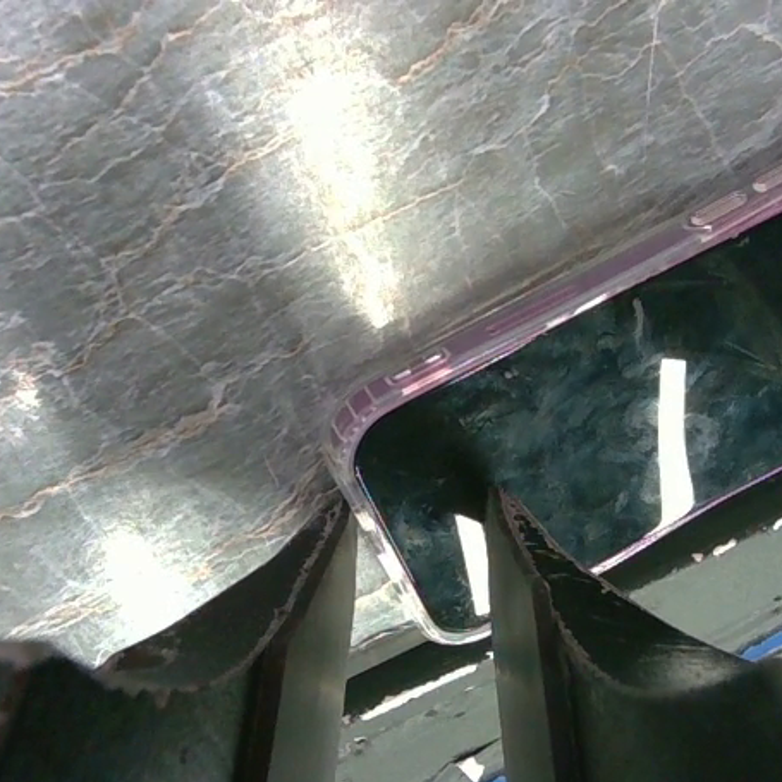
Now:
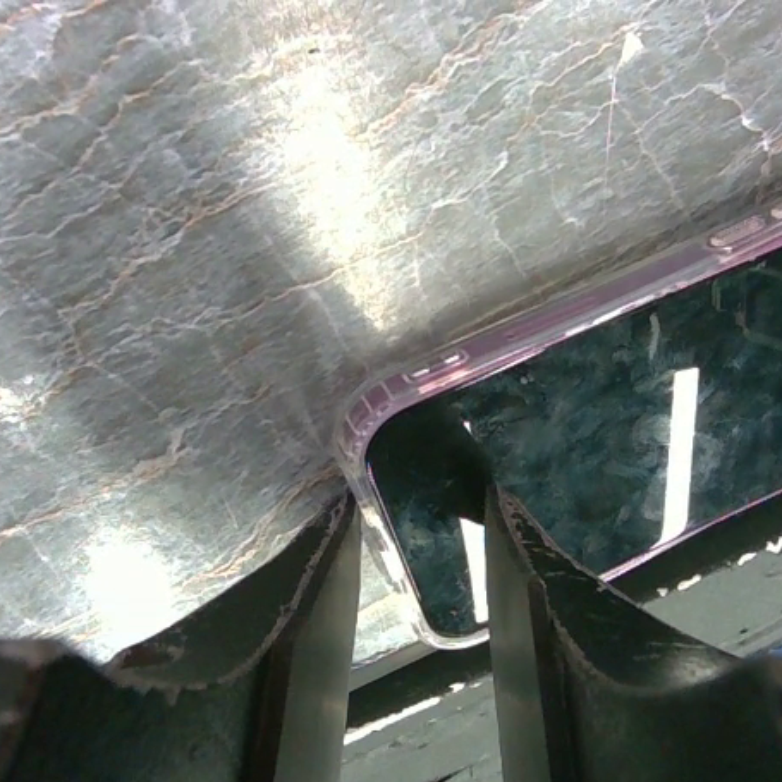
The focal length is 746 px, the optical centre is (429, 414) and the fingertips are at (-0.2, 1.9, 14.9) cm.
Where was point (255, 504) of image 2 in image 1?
[295, 462]
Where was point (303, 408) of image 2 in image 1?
[343, 363]
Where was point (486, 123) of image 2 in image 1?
[528, 65]
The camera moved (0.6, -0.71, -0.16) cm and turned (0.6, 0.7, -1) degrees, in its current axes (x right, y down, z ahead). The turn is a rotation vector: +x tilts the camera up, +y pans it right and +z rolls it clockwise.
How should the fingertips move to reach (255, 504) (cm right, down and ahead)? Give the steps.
In image 1: (295, 462)
Lens distortion: small
With the camera's turn undone = (295, 462) rotated by (-0.6, -0.7, 1) degrees = (285, 468)
Parallax in y = 468 - 504 = -36 px
Pixels from centre = 468 - 414 = 54 px
Depth = (focal length * move down - pixels from centre * move ahead) / parallax = (746 * (-0.71) - 54 * (-0.16)) / (-36) = (-529.66 - (-8.64)) / (-36) = -521.02 / (-36) = 14.5 cm
Right of the camera = (x - centre x) * depth / focal length = (255 - 429) * 14.5 / 746 = -3.4 cm
Down from the camera = (y - centre y) * depth / focal length = (504 - 414) * 14.5 / 746 = 1.7 cm
Offset = (right, down, depth) - fingertips = (-3.4, 1.7, 14.5) - (-0.2, 1.9, 14.9) = (-3.2, -0.2, -0.4) cm
Is that point where the fingertips would close? maybe
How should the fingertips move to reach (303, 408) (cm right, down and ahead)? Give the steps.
In image 1: (343, 363)
Lens distortion: small
With the camera's turn undone = (343, 363) rotated by (-0.6, -0.7, 1) degrees = (335, 369)
Parallax in y = 369 - 408 = -39 px
Pixels from centre = 369 - 414 = -45 px
Depth = (focal length * move down - pixels from centre * move ahead) / parallax = (746 * (-0.71) - (-45) * (-0.16)) / (-39) = (-529.66 - 7.2) / (-39) = -536.86 / (-39) = 13.8 cm
Right of the camera = (x - centre x) * depth / focal length = (303 - 429) * 13.8 / 746 = -2.3 cm
Down from the camera = (y - centre y) * depth / focal length = (408 - 414) * 13.8 / 746 = -0.1 cm
Offset = (right, down, depth) - fingertips = (-2.3, -0.1, 13.8) - (-0.2, 1.9, 14.9) = (-2.1, -2.0, -1.1) cm
Is that point where the fingertips would close? no
